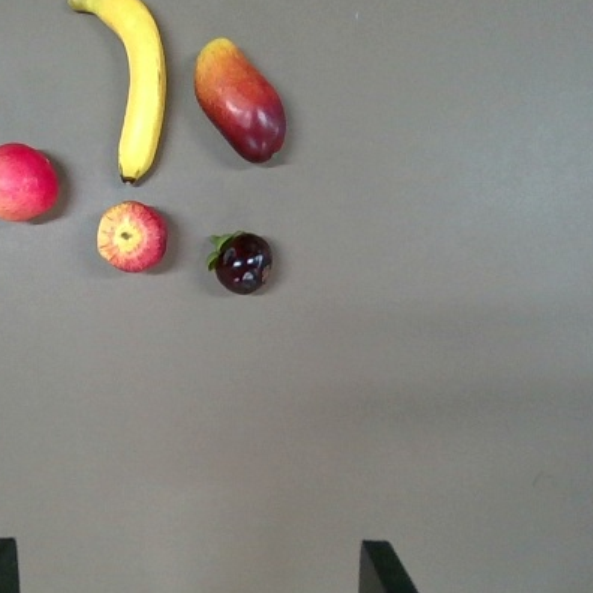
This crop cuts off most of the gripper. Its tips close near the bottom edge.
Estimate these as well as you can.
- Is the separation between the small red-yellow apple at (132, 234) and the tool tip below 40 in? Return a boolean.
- True
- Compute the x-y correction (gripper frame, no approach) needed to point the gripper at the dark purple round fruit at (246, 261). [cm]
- 3.0 cm to the right and 11.4 cm up
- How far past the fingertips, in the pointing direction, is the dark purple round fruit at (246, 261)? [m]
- 0.415 m
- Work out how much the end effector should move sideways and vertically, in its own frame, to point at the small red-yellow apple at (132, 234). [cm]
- 7.9 cm to the left and 13.9 cm up
